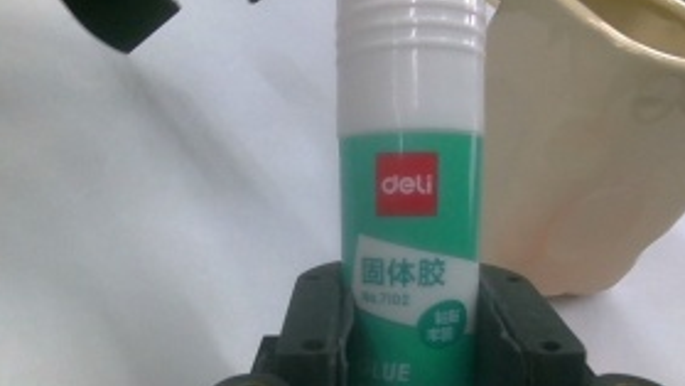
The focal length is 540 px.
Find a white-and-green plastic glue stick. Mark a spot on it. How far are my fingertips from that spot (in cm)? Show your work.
Where the fingertips would meet: at (402, 305), depth ≈ 11.2 cm
White-and-green plastic glue stick: at (408, 227), depth ≈ 8.3 cm
Forward = object depth − fingertip depth = 8.3 − 11.2 = -2.9 cm
Right of the fingertips ≈ -0.1 cm
Down from the fingertips ≈ -1.4 cm
Straight-line distance = √(forward² + right² + down²) = √((-2.9)² + (-0.1)² + (-1.4)²) = 3.2 cm
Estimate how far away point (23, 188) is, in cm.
19.8
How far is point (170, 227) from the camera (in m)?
0.204
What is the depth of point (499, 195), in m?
0.193
